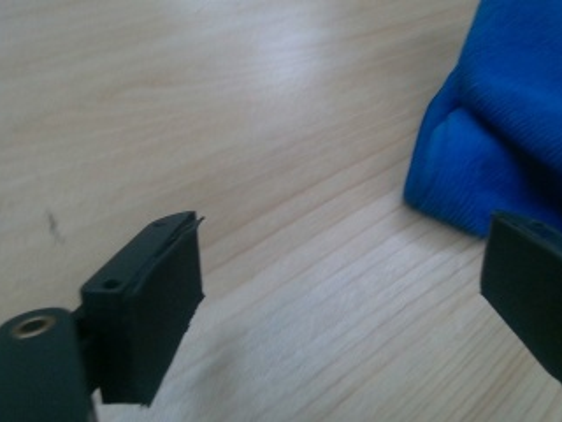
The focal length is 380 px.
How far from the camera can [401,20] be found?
0.251 m

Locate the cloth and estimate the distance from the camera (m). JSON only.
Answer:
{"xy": [561, 123], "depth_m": 0.140}

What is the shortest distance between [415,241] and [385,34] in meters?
0.152

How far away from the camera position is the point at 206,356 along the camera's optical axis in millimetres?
129

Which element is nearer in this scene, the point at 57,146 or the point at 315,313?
the point at 315,313

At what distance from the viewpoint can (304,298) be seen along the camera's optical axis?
0.141 meters

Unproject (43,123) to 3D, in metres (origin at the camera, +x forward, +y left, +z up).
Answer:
(0.187, 0.113, 0.042)

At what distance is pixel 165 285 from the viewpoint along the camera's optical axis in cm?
7.7

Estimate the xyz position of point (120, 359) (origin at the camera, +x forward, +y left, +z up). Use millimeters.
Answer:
(66, 27, -25)

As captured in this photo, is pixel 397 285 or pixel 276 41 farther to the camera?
pixel 276 41

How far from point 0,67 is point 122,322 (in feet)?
0.698

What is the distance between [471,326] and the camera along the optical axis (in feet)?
0.445

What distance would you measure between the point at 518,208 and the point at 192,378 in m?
0.140

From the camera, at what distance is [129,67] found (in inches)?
8.38

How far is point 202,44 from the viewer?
0.745ft

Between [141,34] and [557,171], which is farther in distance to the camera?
[141,34]

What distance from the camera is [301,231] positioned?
157 millimetres

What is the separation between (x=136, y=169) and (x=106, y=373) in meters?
0.121
